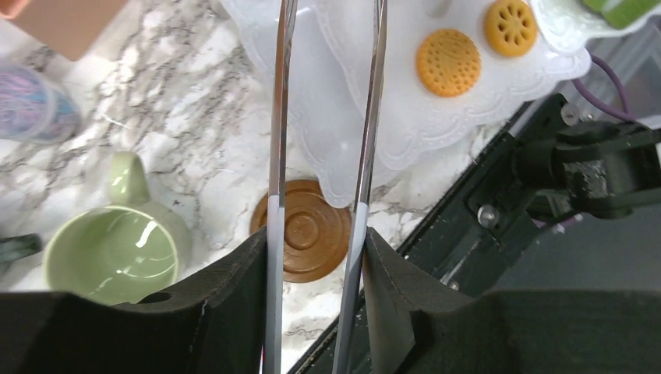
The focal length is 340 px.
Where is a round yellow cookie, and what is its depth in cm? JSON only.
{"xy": [448, 62], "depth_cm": 23.8}
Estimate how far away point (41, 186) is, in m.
0.300
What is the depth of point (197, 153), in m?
0.333
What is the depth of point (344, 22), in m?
0.220
